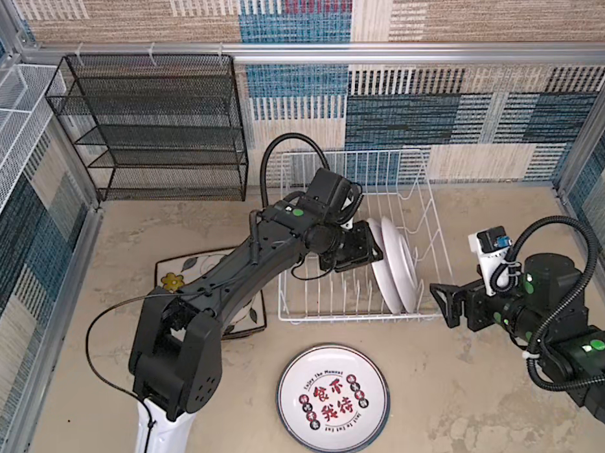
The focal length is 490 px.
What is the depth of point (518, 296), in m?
0.674
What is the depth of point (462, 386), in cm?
91.4
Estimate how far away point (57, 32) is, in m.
0.931
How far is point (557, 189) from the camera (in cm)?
124.0
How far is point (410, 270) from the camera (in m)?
0.905
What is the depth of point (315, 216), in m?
0.687
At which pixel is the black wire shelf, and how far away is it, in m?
(144, 126), 1.112 m
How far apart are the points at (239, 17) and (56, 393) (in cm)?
79.0
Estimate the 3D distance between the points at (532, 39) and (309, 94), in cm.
45.8
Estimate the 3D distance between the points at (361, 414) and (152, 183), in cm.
75.9
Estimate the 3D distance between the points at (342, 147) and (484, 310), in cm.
59.8
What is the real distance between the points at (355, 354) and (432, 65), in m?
0.606
